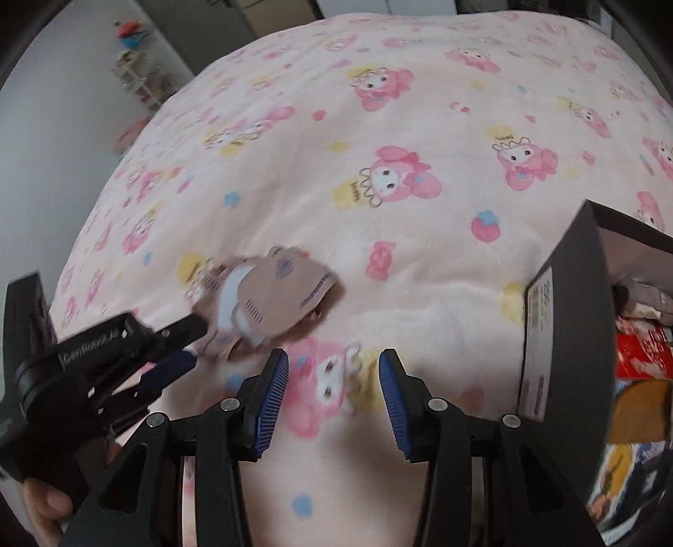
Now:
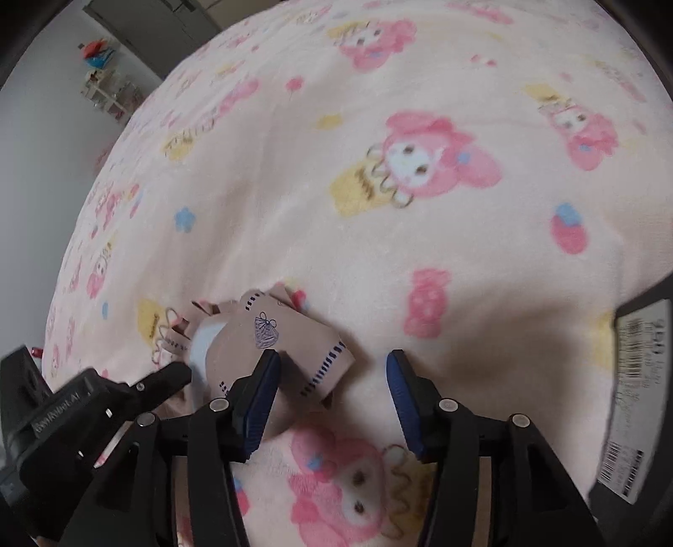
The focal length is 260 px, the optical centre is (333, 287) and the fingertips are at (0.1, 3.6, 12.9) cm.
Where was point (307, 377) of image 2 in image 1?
[304, 296]
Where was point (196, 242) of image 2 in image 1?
[238, 215]
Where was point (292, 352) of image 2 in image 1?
[298, 280]
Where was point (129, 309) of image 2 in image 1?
[173, 258]
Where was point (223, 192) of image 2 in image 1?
[262, 185]
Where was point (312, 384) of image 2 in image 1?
[306, 300]
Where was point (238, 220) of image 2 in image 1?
[270, 204]
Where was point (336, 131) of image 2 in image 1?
[342, 154]
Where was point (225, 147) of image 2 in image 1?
[266, 154]
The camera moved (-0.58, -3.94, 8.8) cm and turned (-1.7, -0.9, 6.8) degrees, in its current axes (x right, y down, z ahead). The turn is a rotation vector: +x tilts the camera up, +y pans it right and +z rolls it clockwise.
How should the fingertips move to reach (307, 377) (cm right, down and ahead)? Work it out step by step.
In image 1: (304, 296)
Lens distortion: small
Corrected for the turn = (304, 296) rotated by (1.7, 0.9, -6.8) degrees = (309, 291)
Shift in y = 291 − 377 = -86 px
Pixels from centre = 291 − 287 = 4 px
Depth = (focal length × move down − pixels from centre × move ahead) ÷ shift = (260 × (-3.94) − 4 × 8.8) ÷ (-86) = (-1024.4 − 35.2) ÷ (-86) = -1059.6 ÷ (-86) = 12.3 cm
Right of the camera ≈ -1.3 cm
Down from the camera ≈ 4.5 cm
From the fingertips = (right, down, depth) − fingertips = (-1.3, 4.5, 12.3) − (0.1, 3.6, 12.9) = (-1.4, 0.9, -0.6) cm
Would the fingertips close on that exact spot? yes
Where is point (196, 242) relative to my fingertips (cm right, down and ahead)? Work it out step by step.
In image 1: (238, 215)
Lens distortion: too large to triangulate
Estimated depth ≈ 16.8 cm
Right of the camera ≈ -9.9 cm
Down from the camera ≈ -3.2 cm
From the fingertips = (right, down, depth) − fingertips = (-9.9, -3.2, 16.8) − (0.1, 3.6, 12.9) = (-10.0, -6.8, 3.9) cm
Would the fingertips close on that exact spot? no
